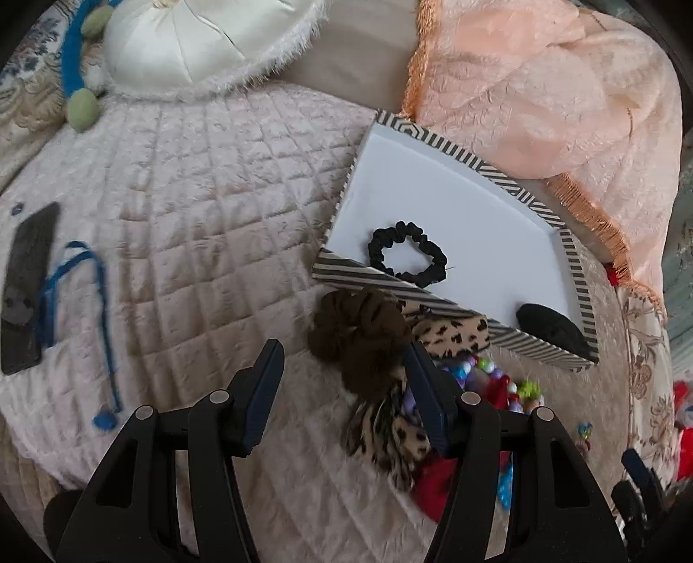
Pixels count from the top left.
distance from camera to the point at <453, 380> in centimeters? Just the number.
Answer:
8.5
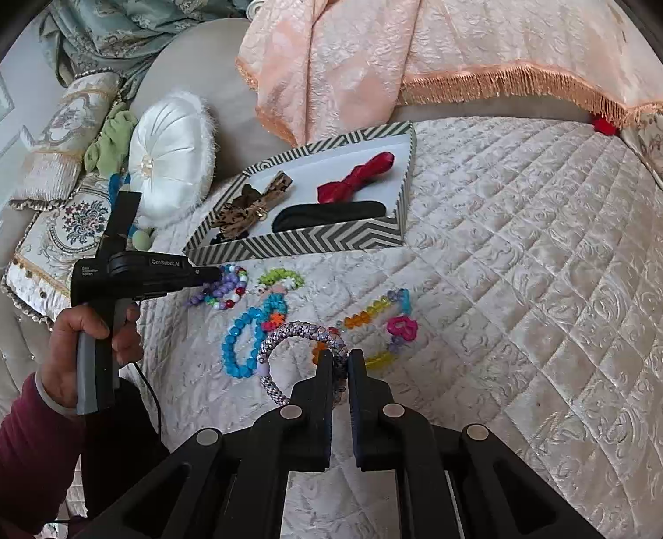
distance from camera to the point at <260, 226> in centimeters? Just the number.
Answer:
37.4
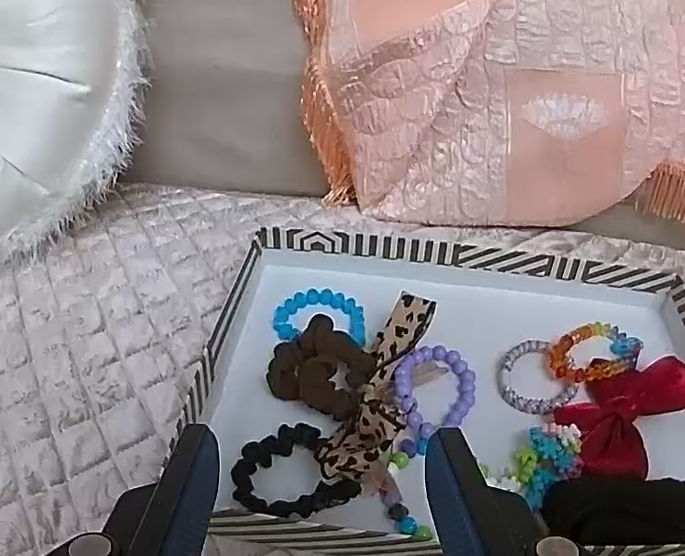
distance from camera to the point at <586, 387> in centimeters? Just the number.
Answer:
35.1
